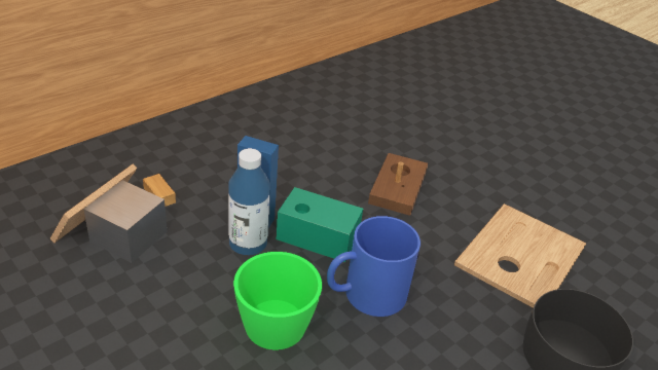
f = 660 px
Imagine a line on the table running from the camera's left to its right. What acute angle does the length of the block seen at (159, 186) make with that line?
54°

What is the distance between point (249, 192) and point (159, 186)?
8.4 in

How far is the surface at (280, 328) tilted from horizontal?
81°

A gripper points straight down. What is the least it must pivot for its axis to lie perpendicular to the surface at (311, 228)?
89°

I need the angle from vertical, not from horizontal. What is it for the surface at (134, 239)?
1°

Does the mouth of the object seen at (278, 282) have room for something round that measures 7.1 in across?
No

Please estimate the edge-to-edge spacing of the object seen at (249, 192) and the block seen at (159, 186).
4.6 in

